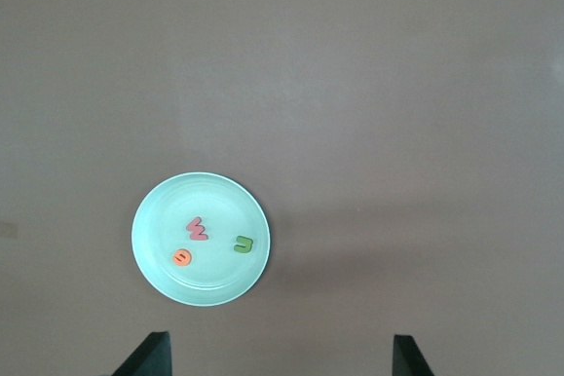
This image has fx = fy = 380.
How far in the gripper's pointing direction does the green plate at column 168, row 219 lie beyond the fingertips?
about 39.6 cm
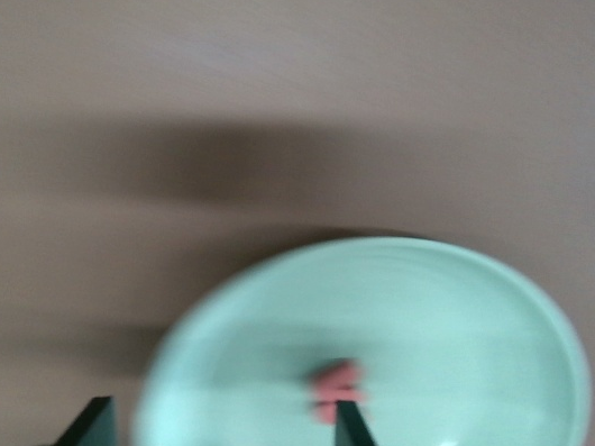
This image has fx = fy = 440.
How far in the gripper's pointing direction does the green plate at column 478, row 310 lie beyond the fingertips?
about 2.9 cm
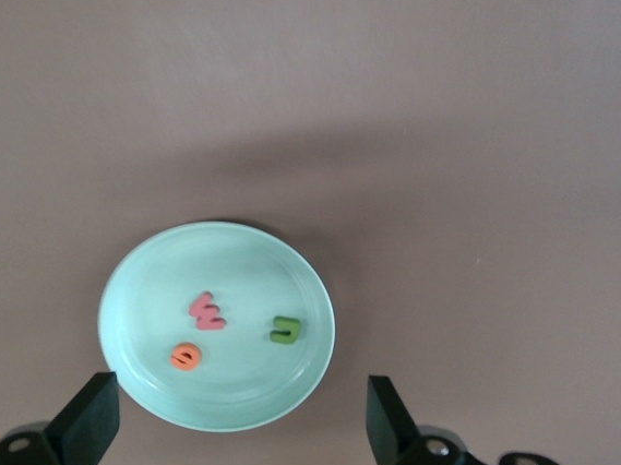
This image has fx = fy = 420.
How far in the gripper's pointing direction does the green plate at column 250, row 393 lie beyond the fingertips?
about 21.7 cm
